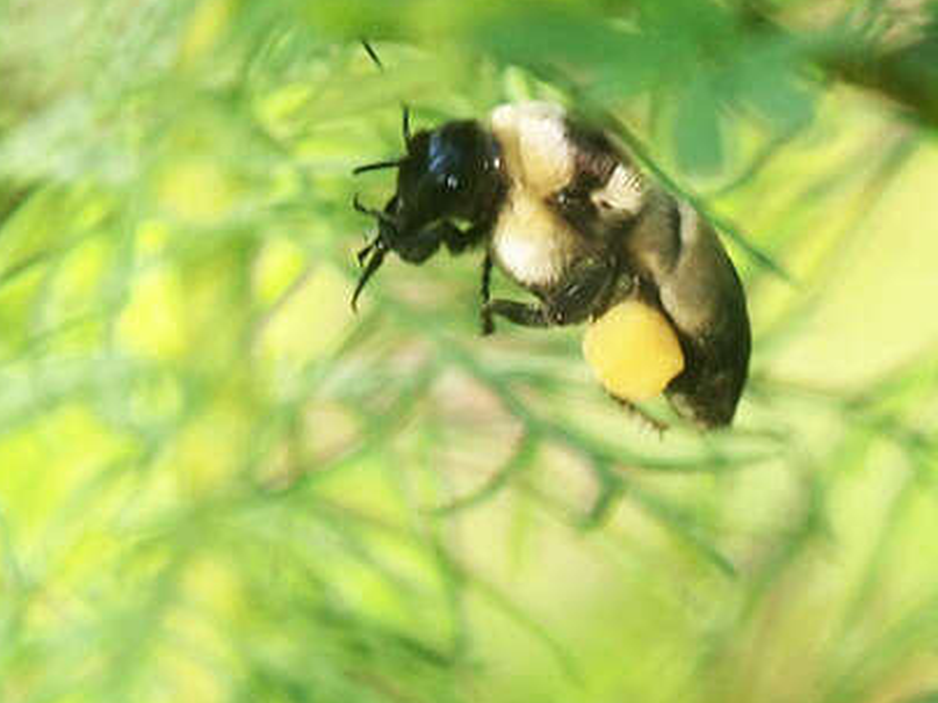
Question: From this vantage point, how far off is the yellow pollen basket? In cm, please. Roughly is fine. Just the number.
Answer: 13

